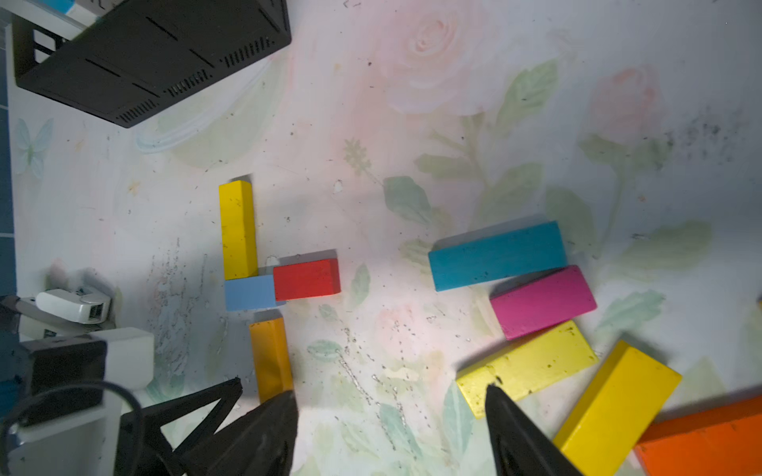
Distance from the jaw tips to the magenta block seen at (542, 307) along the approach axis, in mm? approximately 83 mm
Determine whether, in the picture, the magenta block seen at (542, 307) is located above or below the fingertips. above
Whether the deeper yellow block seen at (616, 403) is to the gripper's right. yes
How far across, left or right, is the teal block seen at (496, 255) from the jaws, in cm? right 8.0 cm
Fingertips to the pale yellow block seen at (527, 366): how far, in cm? approximately 13.5 cm
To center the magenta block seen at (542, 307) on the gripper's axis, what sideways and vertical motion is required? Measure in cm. right 10.7 cm, then down 2.9 cm
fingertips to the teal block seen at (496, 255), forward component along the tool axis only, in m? approximately 0.105 m
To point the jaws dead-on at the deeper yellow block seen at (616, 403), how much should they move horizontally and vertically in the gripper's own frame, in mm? right 146 mm, then down 70 mm
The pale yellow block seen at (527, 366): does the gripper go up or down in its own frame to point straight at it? down
